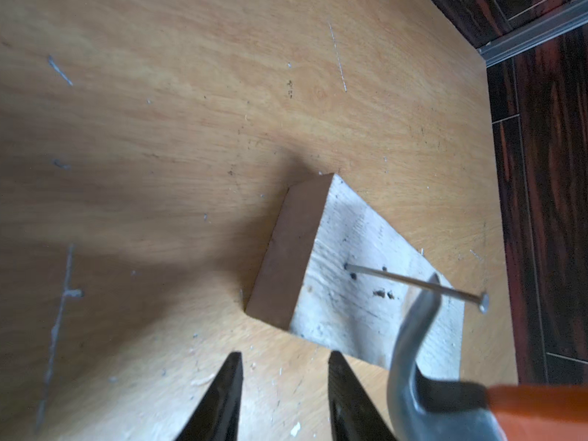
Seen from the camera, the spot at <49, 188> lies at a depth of 8.5 cm.
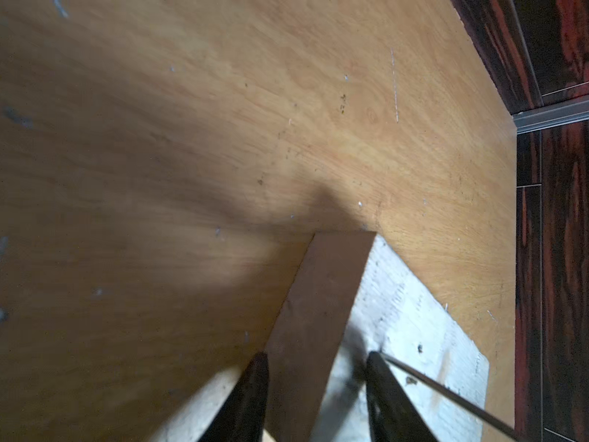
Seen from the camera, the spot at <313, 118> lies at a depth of 12.9 cm.
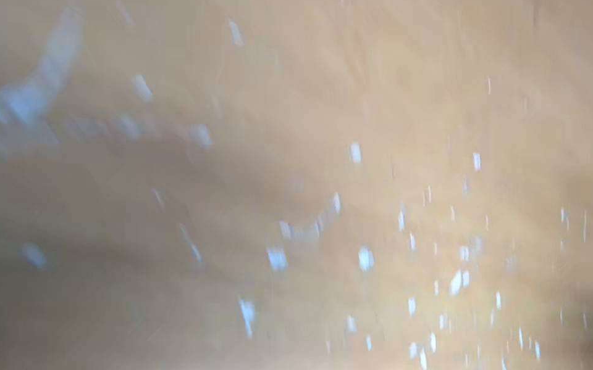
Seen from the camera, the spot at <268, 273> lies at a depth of 18.6 cm.
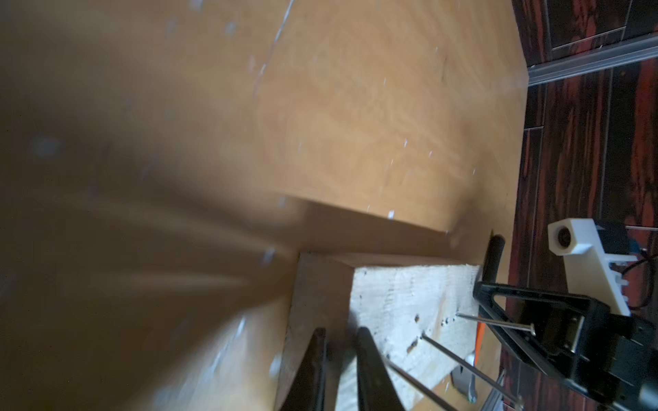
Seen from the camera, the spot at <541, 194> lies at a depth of 57.1 cm.
